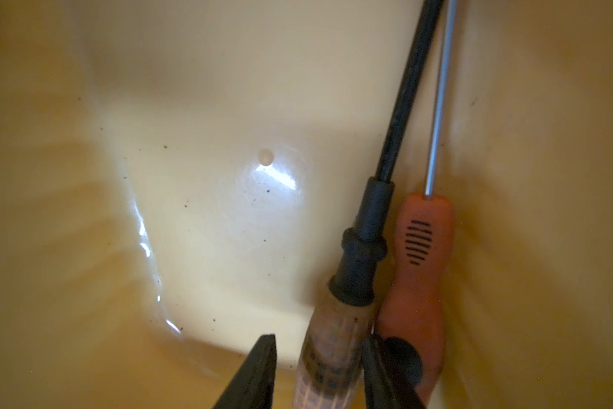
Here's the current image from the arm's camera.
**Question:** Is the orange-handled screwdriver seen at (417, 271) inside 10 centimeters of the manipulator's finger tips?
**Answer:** Yes

